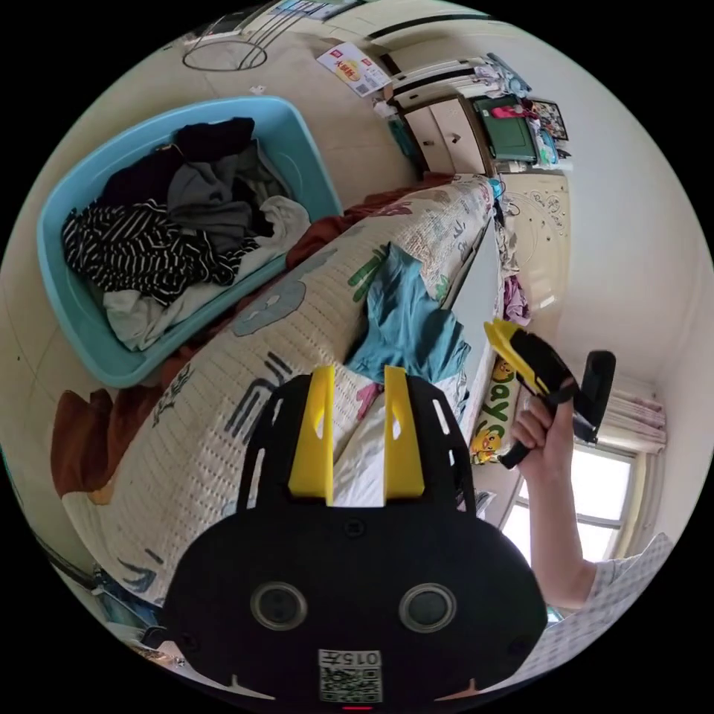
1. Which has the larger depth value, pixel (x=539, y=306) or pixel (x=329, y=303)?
Pixel (x=539, y=306)
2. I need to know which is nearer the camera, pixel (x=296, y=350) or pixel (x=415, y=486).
Pixel (x=415, y=486)
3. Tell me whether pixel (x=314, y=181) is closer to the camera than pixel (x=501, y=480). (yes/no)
Yes
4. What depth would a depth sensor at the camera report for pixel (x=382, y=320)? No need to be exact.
~20 cm
